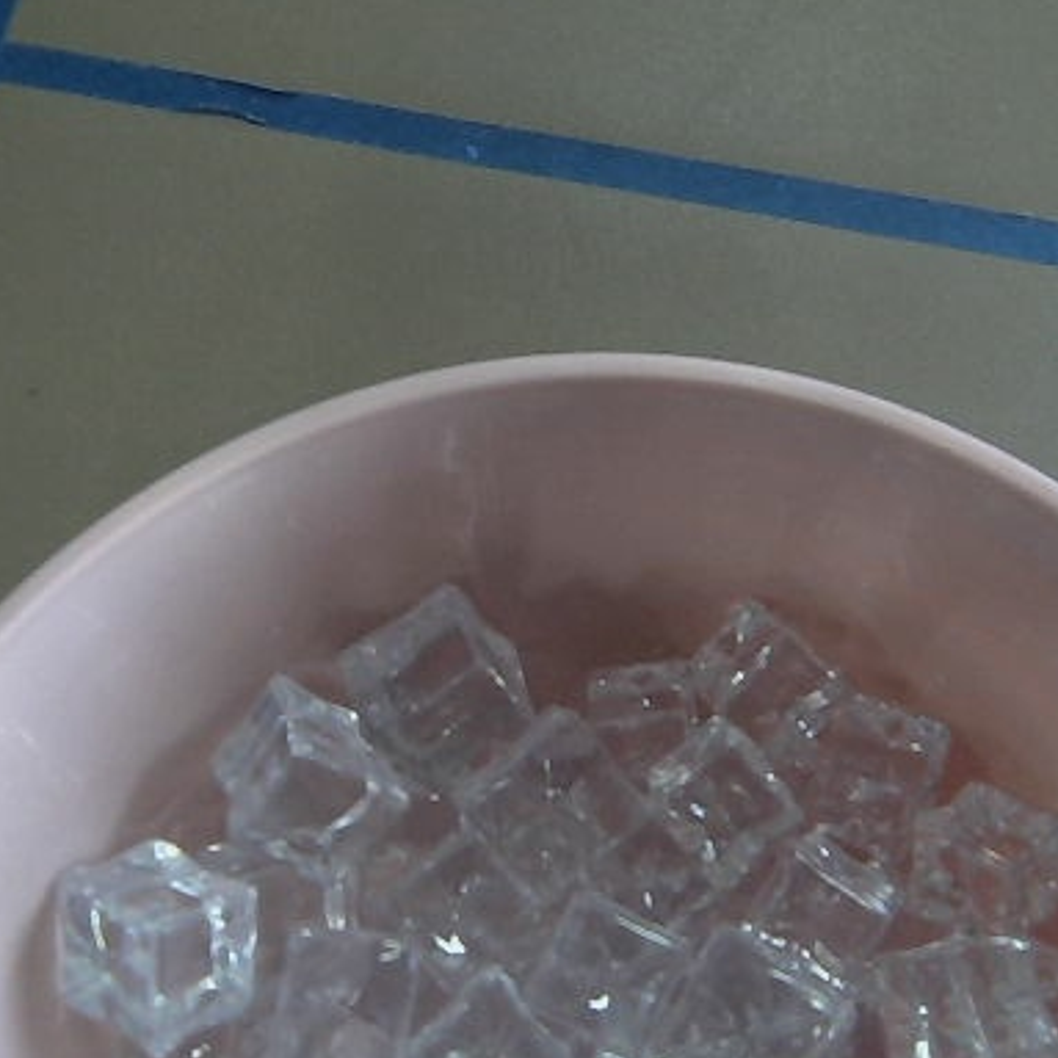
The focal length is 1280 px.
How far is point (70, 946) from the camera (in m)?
0.195
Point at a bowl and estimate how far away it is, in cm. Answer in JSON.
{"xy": [603, 498], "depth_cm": 18.9}
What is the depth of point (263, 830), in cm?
20.6
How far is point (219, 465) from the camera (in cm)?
16.1
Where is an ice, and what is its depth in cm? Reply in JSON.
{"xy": [156, 932], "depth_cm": 19.5}
